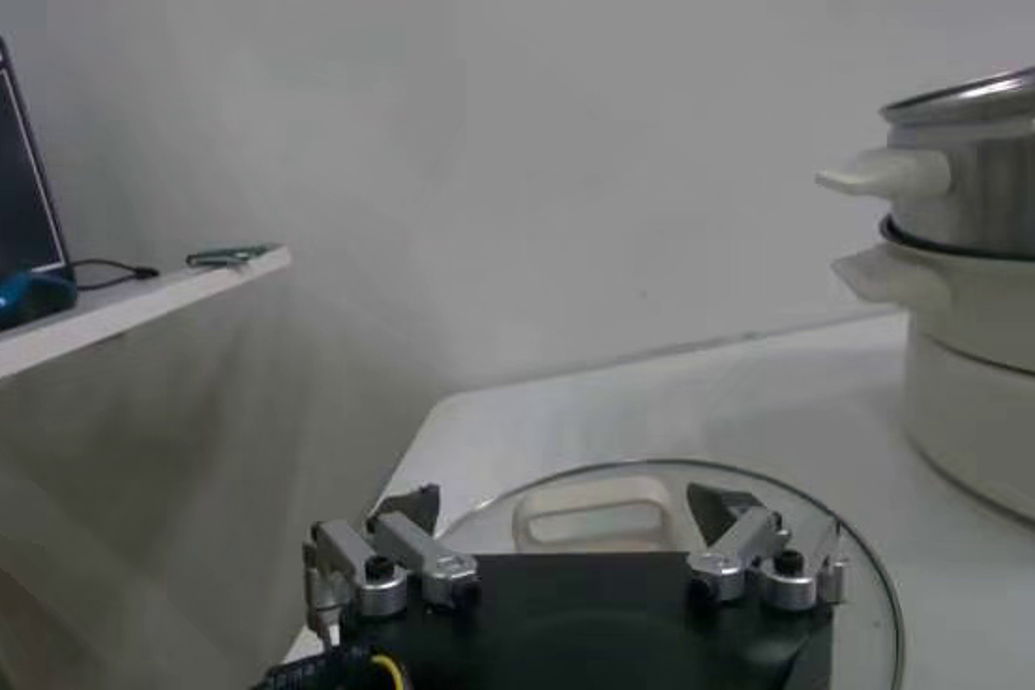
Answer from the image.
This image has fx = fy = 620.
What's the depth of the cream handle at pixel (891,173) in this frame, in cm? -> 31.8cm
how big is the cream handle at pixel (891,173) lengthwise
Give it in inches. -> 2.7in
